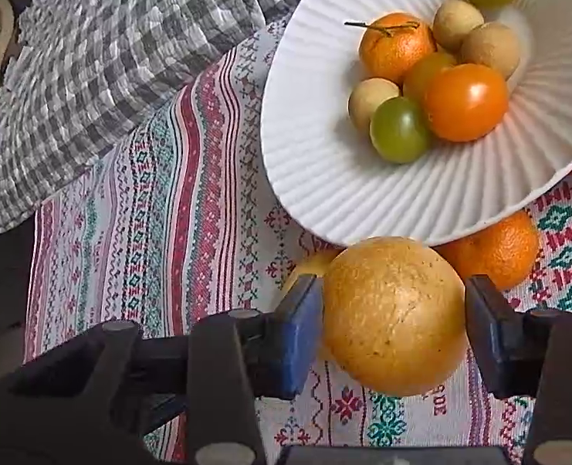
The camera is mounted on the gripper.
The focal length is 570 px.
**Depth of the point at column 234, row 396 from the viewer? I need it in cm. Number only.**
7.5

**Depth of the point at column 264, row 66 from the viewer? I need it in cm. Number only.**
36.1

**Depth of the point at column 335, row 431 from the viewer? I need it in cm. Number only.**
25.2

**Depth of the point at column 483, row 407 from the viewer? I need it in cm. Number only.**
20.6

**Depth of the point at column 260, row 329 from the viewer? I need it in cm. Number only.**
10.7

